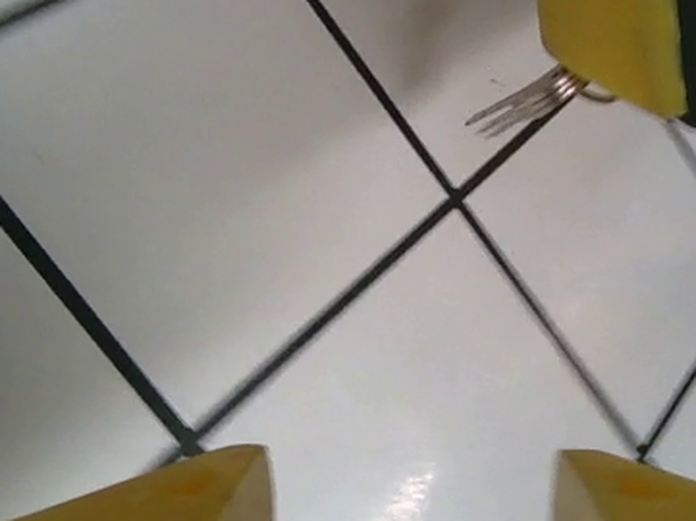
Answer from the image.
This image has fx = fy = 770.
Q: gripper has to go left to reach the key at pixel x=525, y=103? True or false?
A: False.
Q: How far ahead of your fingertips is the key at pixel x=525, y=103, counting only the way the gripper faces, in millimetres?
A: 166
